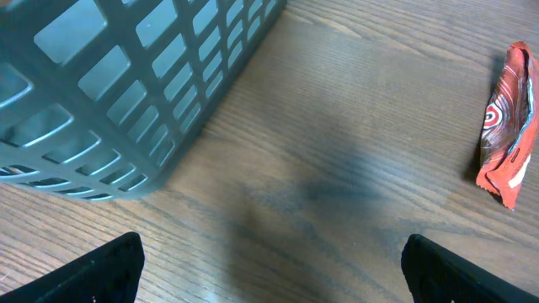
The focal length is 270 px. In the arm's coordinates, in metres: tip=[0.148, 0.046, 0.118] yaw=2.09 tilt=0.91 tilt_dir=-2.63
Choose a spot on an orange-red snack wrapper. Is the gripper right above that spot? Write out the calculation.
Orange-red snack wrapper: at (511, 120)
Where the gripper would land: (265, 269)
Offset right in the image ≈ 0.217 m
Offset up in the image ≈ 0.122 m
Image right, in the arm's axes = (cos(yaw), sin(yaw)) = (cos(2.09), sin(2.09)) = (-0.496, 0.868)
Image up, in the arm's axes = (-sin(yaw), cos(yaw)) = (-0.868, -0.496)
Move = offset right · image right + offset up · image up = 0.217 · (-0.496, 0.868) + 0.122 · (-0.868, -0.496) = (-0.214, 0.128) m
Target = tip + move = (0.148, 0.046) + (-0.214, 0.128) = (-0.066, 0.174) m
Distance to move = √((-0.214)² + 0.128²) = 0.249 m
Lined up (within 0.02 m)? 0.249 ≥ 0.02, so no
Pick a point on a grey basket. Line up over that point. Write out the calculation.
Grey basket: at (88, 130)
Where the gripper would land: (265, 269)
Offset right in the image ≈ -0.079 m
Offset up in the image ≈ 0.047 m
Image right, in the arm's axes = (cos(yaw), sin(yaw)) = (cos(2.09), sin(2.09)) = (-0.496, 0.868)
Image up, in the arm's axes = (-sin(yaw), cos(yaw)) = (-0.868, -0.496)
Move = offset right · image right + offset up · image up = -0.079 · (-0.496, 0.868) + 0.047 · (-0.868, -0.496) = (-0.002, -0.092) m
Target = tip + move = (0.148, 0.046) + (-0.002, -0.092) = (0.146, -0.046) m
Distance to move = √((-0.002)² + (-0.092)²) = 0.092 m
Lined up to begin with (within 0.02 m)? 0.092 ≥ 0.02, so no
